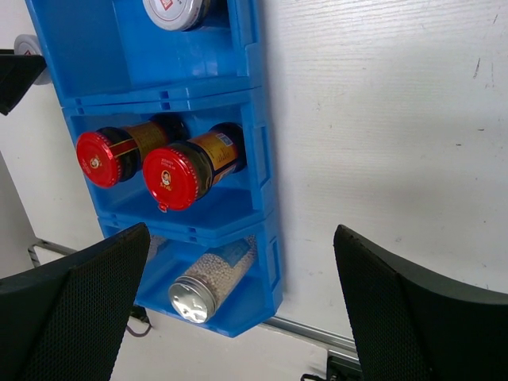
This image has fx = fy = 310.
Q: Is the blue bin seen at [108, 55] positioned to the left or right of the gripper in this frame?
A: Left
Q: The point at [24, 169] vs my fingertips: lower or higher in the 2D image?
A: Higher
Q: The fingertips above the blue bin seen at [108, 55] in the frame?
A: No
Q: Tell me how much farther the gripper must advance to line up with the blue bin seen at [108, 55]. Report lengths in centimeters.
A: 32.8 centimeters
